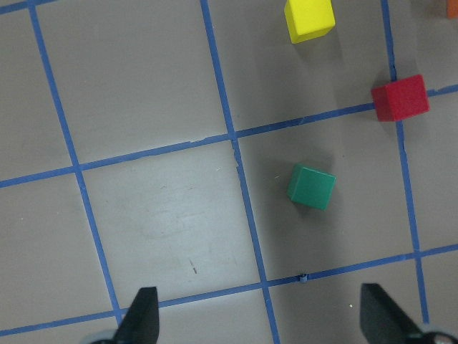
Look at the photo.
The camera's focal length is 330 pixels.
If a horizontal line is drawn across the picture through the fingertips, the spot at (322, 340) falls below it.
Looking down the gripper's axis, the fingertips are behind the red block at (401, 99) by 28.5 cm.
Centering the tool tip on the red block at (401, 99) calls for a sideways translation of 20.6 cm to the right.
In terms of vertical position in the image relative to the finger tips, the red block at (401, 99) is further up.
